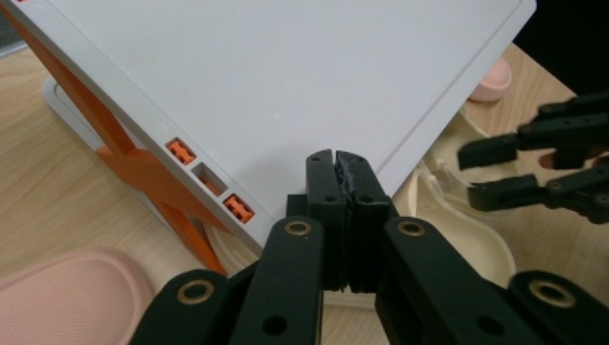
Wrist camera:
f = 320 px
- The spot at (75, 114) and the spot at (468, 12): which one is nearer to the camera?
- The spot at (468, 12) is closer to the camera.
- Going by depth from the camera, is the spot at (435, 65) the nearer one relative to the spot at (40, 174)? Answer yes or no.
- yes
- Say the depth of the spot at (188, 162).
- The depth is 101 mm.
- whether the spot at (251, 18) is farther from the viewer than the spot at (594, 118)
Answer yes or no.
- no
